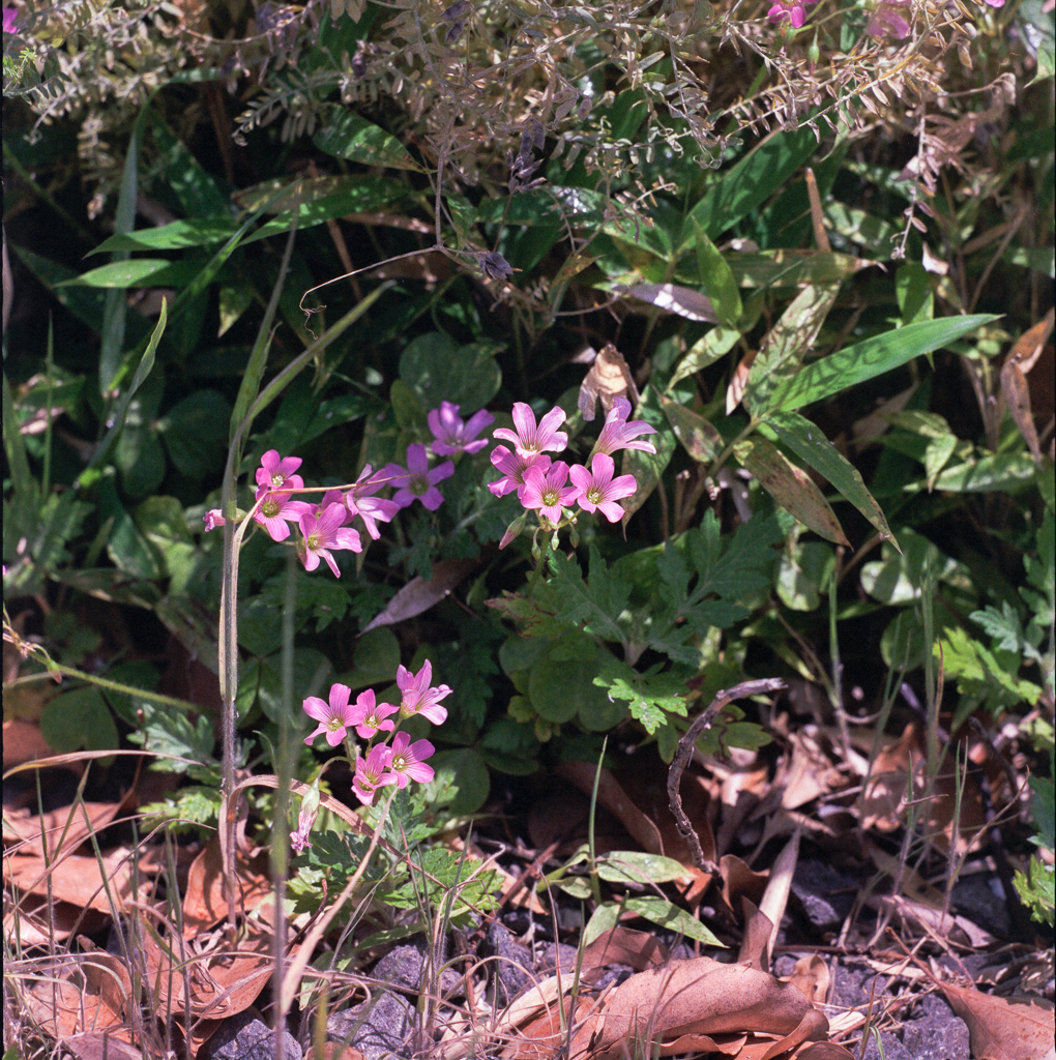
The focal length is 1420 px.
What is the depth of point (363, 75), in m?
0.395
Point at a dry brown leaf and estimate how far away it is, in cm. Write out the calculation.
Location: (606, 383)
Edge pixels: (586, 420), (621, 354)
Apparent size = √((621 − 586)² + (420 − 354)²) = 75 px
Real size ≈ 2.1 cm
Depth = focal length × real size / apparent size = 1420 × 2.1 / 75 = 39.8 cm
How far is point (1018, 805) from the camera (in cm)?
43.9
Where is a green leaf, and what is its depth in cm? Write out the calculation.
Location: (871, 359)
Edge pixels: (766, 402), (994, 315)
Apparent size = √((994 − 766)² + (402 − 315)²) = 244 px
Real size ≈ 6.8 cm
Depth = focal length × real size / apparent size = 1420 × 6.8 / 244 = 39.6 cm
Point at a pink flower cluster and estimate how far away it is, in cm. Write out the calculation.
Location: (382, 722)
Edge pixels: (306, 743), (446, 711)
Apparent size = √((446 − 306)² + (743 − 711)²) = 144 px
Real size ≈ 3.7 cm
Depth = focal length × real size / apparent size = 1420 × 3.7 / 144 = 36.5 cm
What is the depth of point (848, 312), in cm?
46.4
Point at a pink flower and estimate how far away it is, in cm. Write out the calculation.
Location: (326, 537)
Edge pixels: (314, 569), (340, 504)
Apparent size = √((340 − 314)² + (569 − 504)²) = 70 px
Real size ≈ 1.8 cm
Depth = focal length × real size / apparent size = 1420 × 1.8 / 70 = 36.5 cm
